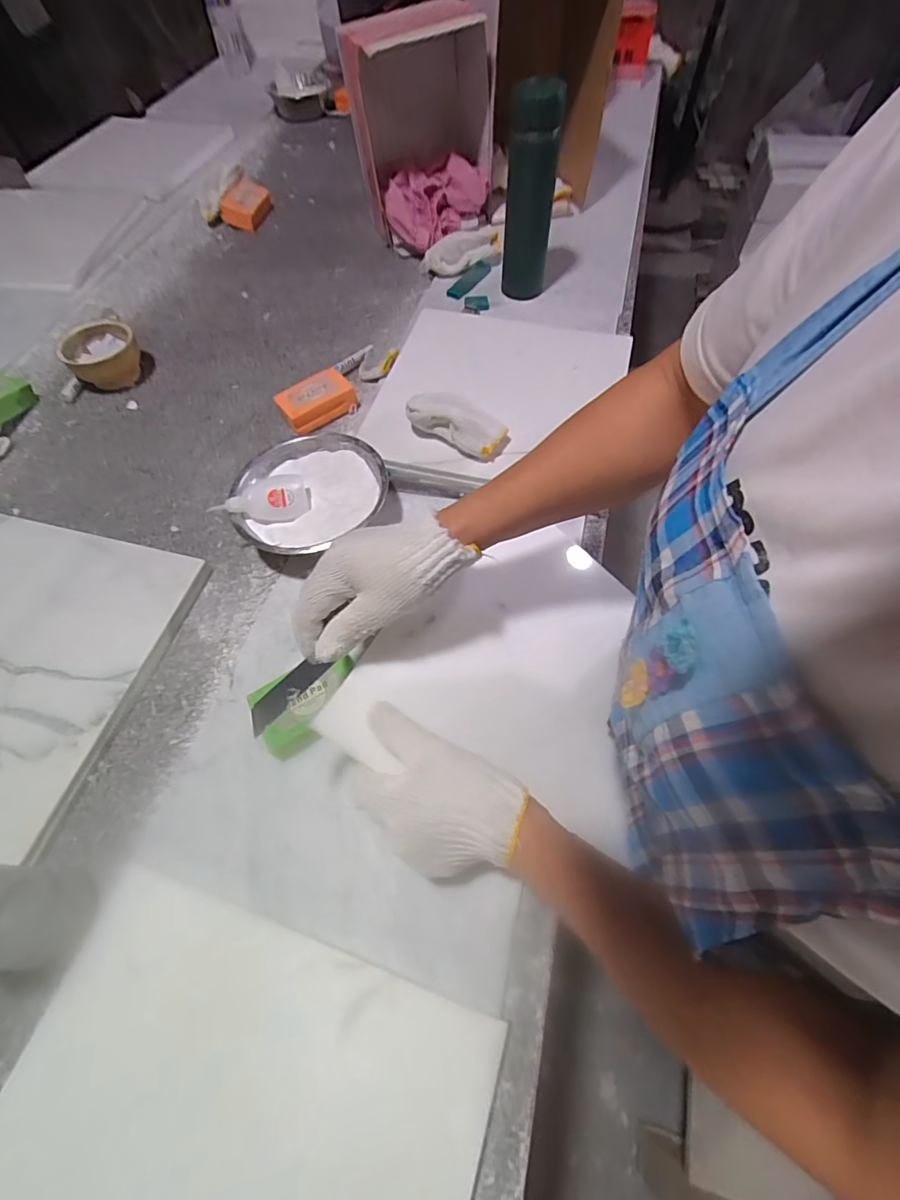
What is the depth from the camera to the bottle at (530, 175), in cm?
67.0
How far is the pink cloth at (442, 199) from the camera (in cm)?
83.1
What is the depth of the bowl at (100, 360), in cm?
68.6
